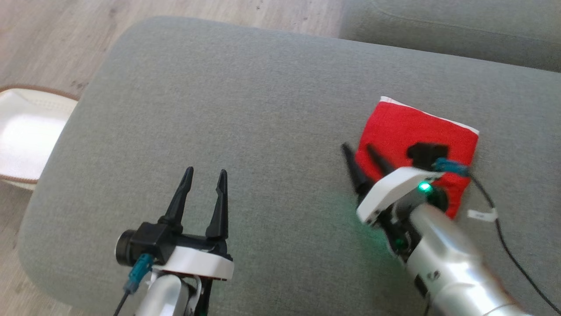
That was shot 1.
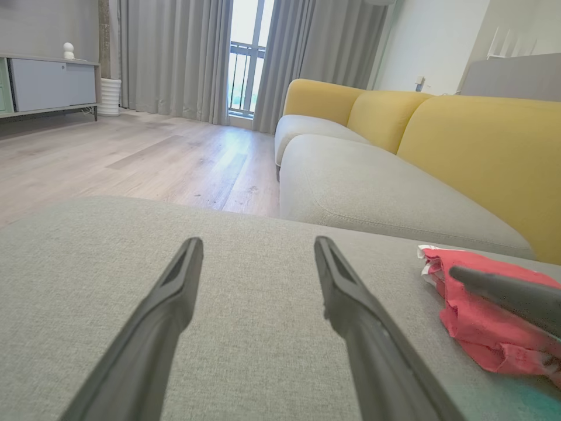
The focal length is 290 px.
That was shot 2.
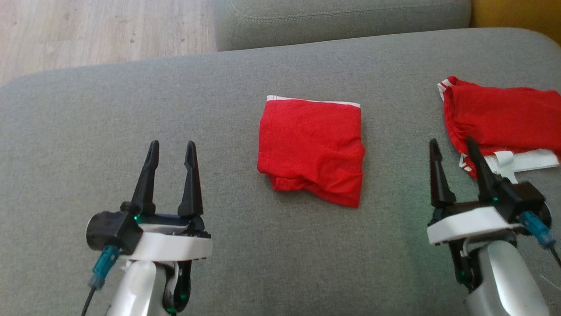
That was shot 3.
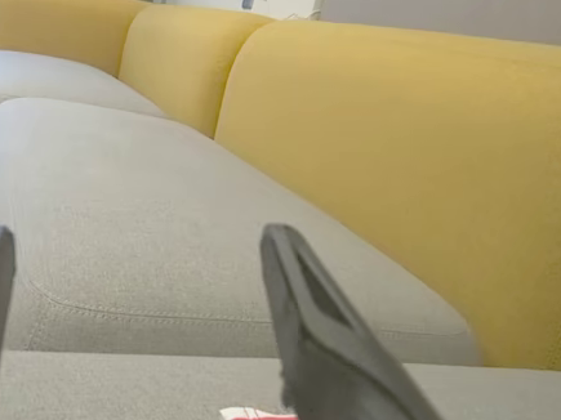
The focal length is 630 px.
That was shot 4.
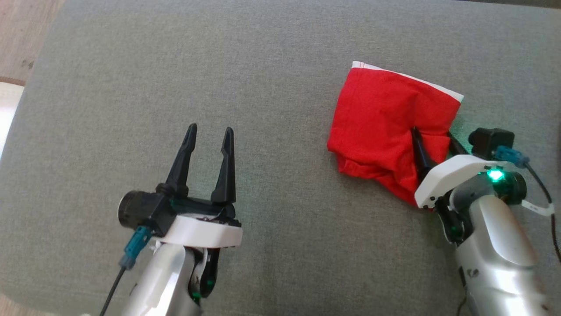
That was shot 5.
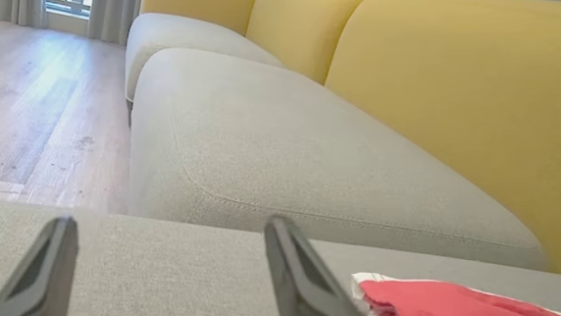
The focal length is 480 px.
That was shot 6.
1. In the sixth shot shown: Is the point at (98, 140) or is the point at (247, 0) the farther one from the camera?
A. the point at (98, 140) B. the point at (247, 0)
B
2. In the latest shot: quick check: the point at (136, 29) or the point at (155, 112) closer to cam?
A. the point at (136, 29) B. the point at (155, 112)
B
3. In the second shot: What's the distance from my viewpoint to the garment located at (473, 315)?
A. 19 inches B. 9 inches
B
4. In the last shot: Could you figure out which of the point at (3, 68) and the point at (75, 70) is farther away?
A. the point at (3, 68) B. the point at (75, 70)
B
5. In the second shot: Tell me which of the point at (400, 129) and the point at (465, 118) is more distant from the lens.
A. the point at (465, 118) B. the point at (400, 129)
B
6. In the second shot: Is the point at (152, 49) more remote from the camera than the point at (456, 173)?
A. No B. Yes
B
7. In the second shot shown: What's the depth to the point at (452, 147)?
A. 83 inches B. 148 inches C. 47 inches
C
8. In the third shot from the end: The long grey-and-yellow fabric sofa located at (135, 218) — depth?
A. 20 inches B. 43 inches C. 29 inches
C
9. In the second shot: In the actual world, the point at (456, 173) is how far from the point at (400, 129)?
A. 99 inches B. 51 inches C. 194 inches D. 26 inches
D
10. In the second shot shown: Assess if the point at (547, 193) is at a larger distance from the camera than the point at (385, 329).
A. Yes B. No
A
